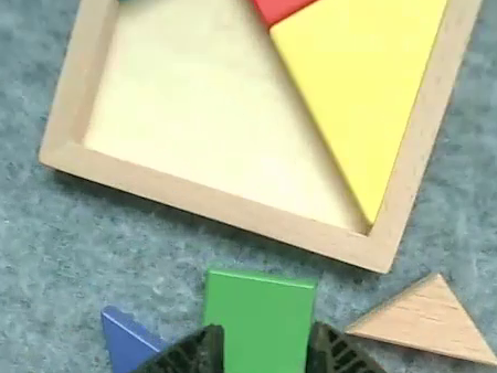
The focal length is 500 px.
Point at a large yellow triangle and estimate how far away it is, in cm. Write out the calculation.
Location: (376, 81)
Edges: (283, 60), (413, 104)
Size in pixels = sqrt((413 - 283)**2 + (104 - 60)**2) = 137 px
Physical size ~ 4.2 cm
Depth = focal length * physical size / size in pixels = 500 * 4.2 / 137 = 15.3 cm
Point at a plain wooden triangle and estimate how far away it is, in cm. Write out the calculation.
Location: (425, 318)
Edges: (422, 350), (439, 274)
Size in pixels = sqrt((439 - 422)**2 + (350 - 274)**2) = 78 px
Physical size ~ 2.4 cm
Depth = focal length * physical size / size in pixels = 500 * 2.4 / 78 = 15.4 cm
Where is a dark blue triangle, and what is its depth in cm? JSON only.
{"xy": [127, 339], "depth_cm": 16.6}
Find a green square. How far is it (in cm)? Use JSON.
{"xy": [260, 313], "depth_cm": 15.8}
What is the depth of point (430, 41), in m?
0.150
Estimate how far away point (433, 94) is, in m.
0.150
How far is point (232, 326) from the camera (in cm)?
15.9
